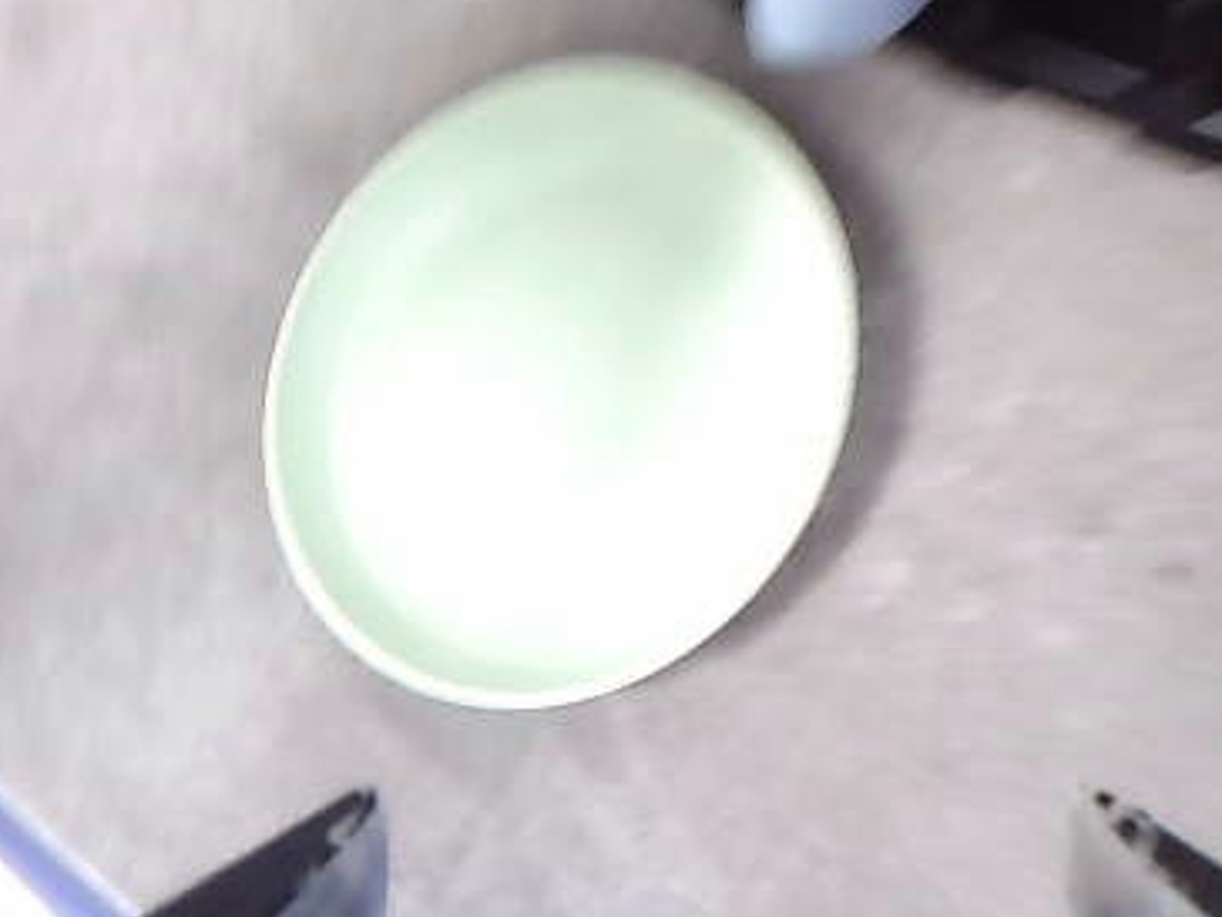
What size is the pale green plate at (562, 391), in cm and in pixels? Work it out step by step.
Real size ~ 20.1 cm
Edge pixels: (410, 686), (710, 85)
Size in the image = sqrt((710 - 410)**2 + (686 - 85)**2) = 672 px
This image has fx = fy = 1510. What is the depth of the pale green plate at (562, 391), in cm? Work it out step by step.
Depth = focal length * real size / size in the image = 1510 * 20.1 / 672 = 45.2 cm
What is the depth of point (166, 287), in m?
0.552
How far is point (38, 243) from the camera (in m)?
0.580
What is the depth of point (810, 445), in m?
0.440
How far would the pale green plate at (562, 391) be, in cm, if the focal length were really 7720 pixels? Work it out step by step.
Depth = focal length * real size / size in the image = 7720 * 20.1 / 672 = 230.9 cm
